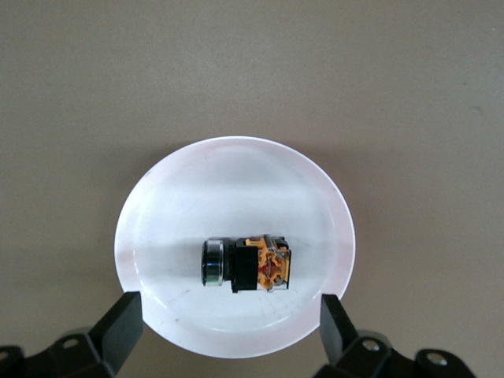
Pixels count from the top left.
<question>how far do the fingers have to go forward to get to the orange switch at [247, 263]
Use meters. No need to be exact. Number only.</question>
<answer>0.06</answer>
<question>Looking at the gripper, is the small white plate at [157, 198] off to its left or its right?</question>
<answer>left</answer>
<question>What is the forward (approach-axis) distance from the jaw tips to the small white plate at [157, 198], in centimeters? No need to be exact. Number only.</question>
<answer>8</answer>
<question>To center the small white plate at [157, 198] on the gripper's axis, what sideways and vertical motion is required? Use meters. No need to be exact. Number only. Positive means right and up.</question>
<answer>[-0.06, 0.04]</answer>
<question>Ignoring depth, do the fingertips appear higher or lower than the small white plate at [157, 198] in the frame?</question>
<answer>lower</answer>
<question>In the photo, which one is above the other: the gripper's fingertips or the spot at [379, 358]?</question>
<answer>the gripper's fingertips</answer>
